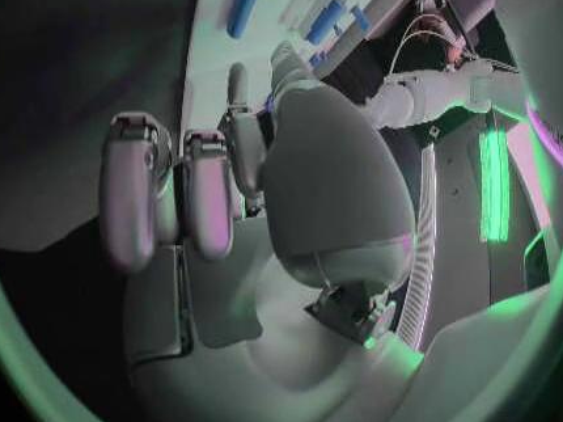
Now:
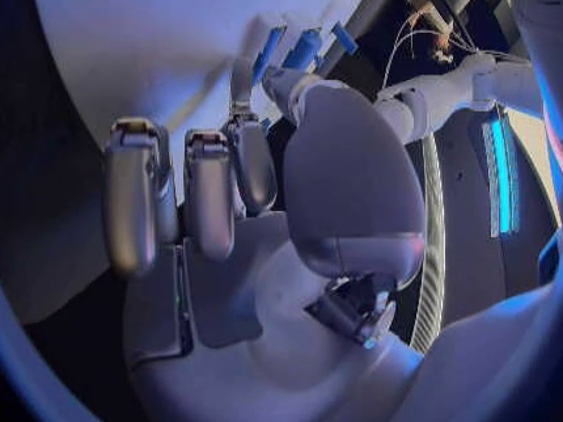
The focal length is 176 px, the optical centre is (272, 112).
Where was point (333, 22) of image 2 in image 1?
[353, 3]
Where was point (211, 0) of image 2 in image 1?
out of view
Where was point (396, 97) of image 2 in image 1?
[399, 83]
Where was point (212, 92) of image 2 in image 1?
[268, 22]
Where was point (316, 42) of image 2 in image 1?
[343, 5]
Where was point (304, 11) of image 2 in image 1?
out of view
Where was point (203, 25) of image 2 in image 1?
out of view
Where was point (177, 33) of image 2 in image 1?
out of view
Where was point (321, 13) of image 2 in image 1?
out of view
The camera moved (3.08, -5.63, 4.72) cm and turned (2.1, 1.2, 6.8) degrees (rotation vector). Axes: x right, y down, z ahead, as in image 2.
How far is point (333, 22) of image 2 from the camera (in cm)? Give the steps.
Match in image 1: (353, 3)
Lens distortion: too large to triangulate
Estimated depth: about 23.5 cm
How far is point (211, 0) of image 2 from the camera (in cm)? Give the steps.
Match in image 1: out of view, so can't triangulate
Estimated depth: about 7.6 cm
